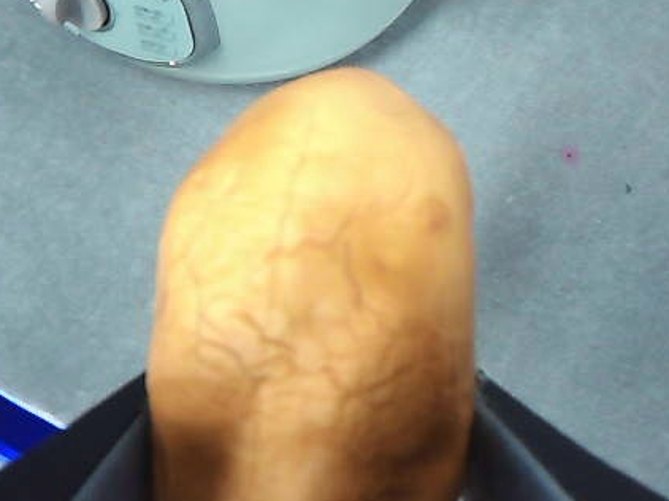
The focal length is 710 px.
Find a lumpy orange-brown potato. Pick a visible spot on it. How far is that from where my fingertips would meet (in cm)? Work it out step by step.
Where the fingertips would meet: pixel (321, 381), depth ≈ 13.4 cm
Lumpy orange-brown potato: pixel (313, 343), depth ≈ 8.9 cm
Ahead = object depth - fingertip depth = 8.9 - 13.4 = -4.5 cm
Right of the fingertips ≈ -0.1 cm
Down from the fingertips ≈ -1.3 cm
Straight-line distance = sqrt(ahead^2 + right^2 + down^2) = sqrt((-4.5)^2 + (-0.1)^2 + (-1.3)^2) = 4.7 cm
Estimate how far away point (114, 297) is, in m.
0.369
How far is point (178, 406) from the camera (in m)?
0.095
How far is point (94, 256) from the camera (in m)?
0.374
